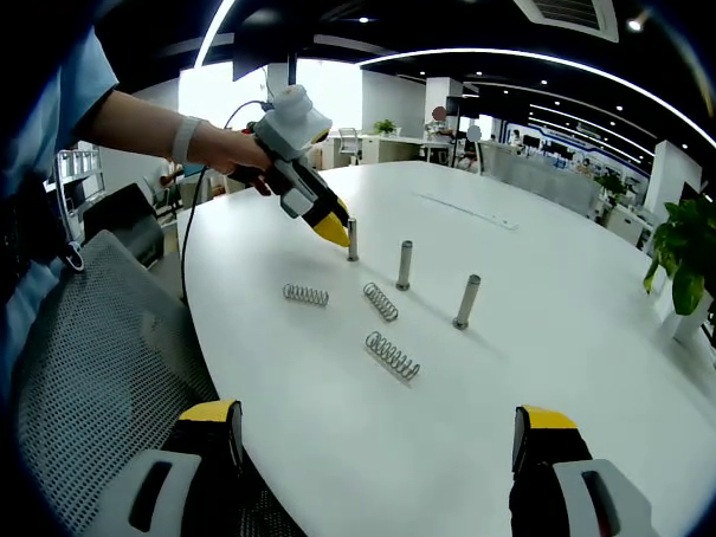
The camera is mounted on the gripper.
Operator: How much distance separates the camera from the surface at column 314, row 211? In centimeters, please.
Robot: The camera is 29.0 centimeters from the surface at column 314, row 211.
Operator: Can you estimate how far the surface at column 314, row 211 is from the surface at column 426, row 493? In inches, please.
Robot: 11.6 inches
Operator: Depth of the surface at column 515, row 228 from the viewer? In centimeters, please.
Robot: 47.4 centimeters from the camera.
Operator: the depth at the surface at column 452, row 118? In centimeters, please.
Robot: I'd say 328.0 centimeters.
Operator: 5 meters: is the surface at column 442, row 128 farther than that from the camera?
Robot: no
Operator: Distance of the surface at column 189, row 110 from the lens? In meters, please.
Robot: The depth is 2.843 meters.
